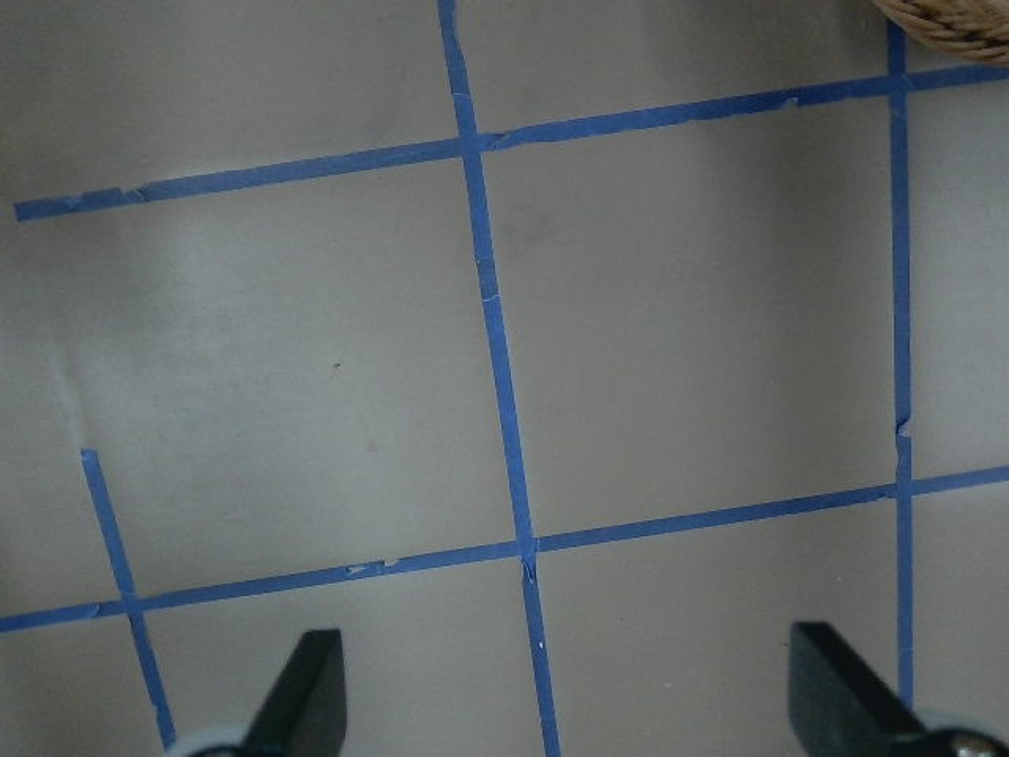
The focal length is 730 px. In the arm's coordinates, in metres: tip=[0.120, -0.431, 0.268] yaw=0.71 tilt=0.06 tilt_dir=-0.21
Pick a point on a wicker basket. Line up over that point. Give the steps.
Wicker basket: at (968, 30)
Spot straight below the gripper: (511, 402)
Error right in the image ≈ 0.207 m
Error up in the image ≈ 0.181 m
Image right, in the arm's axes = (cos(yaw), sin(yaw)) = (cos(0.71), sin(0.71)) = (0.758, 0.652)
Image up, in the arm's axes = (-sin(yaw), cos(yaw)) = (-0.652, 0.758)
Move = error right · image right + error up · image up = 0.207 · (0.758, 0.652) + 0.181 · (-0.652, 0.758) = (0.039, 0.272) m
Target = tip + move = (0.120, -0.431) + (0.039, 0.272) = (0.159, -0.159) m
Length of the move = √(0.039² + 0.272²) = 0.275 m
Lined up before the move (within 0.02 m)? 0.275 ≥ 0.02, so no
